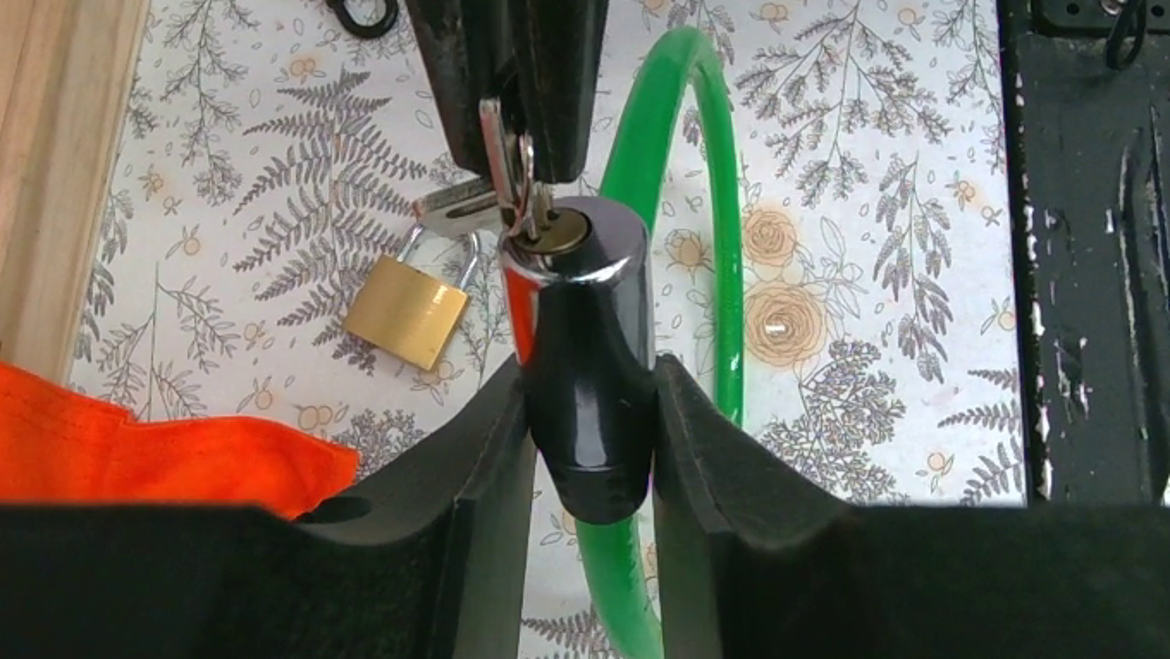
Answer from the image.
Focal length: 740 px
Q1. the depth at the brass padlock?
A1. 33.4 centimeters

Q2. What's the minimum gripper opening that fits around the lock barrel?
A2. 2.0 centimeters

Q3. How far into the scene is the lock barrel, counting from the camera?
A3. 9.9 centimeters

